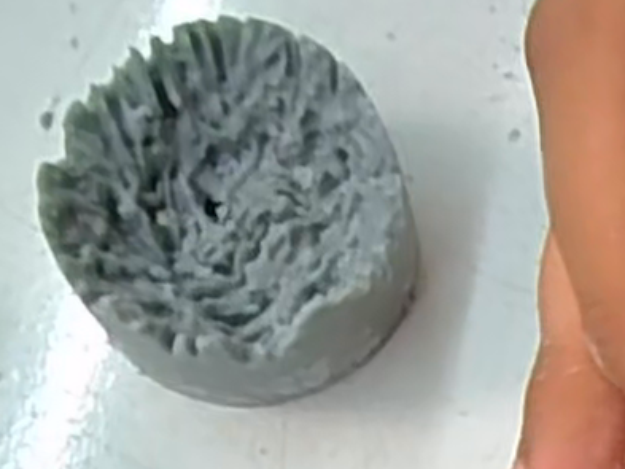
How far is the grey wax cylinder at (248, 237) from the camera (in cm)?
18.3
